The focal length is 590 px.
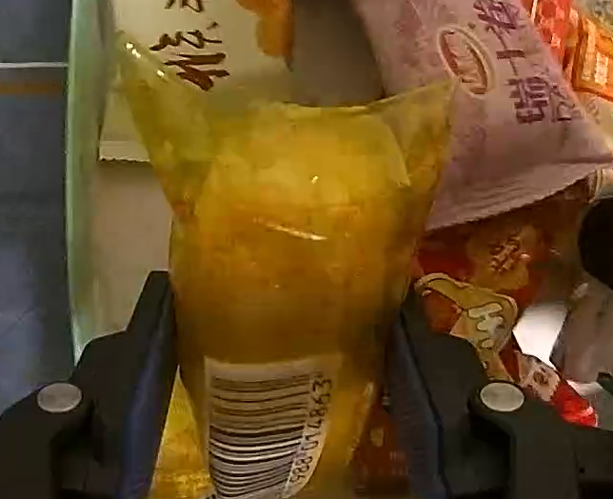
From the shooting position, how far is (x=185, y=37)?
14.9 cm

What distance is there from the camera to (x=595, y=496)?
72 millimetres

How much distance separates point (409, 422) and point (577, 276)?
0.07 meters

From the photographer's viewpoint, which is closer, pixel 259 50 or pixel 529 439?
pixel 529 439

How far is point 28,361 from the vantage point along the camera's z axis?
153 millimetres

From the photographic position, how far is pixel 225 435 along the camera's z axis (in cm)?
10.5

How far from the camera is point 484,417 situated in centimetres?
7.8

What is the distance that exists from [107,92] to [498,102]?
104 mm

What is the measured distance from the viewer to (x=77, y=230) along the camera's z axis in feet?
0.46

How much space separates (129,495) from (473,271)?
0.10 meters

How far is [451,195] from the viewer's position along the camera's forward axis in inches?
4.91

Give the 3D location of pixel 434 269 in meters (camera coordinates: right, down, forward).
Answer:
(0.030, 0.005, 0.137)

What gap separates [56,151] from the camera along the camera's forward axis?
0.533ft

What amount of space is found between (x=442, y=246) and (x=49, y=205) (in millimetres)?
110

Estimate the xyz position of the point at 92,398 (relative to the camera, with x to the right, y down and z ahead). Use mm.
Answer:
(-30, 22, 79)

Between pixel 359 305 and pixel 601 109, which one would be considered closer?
pixel 359 305
